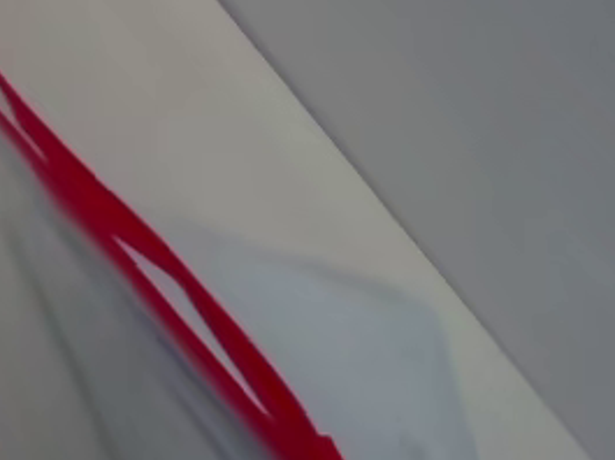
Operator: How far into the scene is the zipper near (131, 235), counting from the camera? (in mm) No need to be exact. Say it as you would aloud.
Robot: Four hundred thirty millimetres
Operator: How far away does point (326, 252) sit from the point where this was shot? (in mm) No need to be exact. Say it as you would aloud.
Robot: Four hundred seventy-five millimetres
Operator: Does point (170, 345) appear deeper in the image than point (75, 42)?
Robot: No
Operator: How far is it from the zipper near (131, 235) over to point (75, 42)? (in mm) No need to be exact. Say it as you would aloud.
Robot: Eighty-six millimetres
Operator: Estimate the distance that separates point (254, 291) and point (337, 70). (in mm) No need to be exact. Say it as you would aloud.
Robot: One hundred eighteen millimetres
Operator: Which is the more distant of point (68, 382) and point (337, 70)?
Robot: Point (337, 70)
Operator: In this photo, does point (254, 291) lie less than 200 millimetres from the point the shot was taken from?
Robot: No
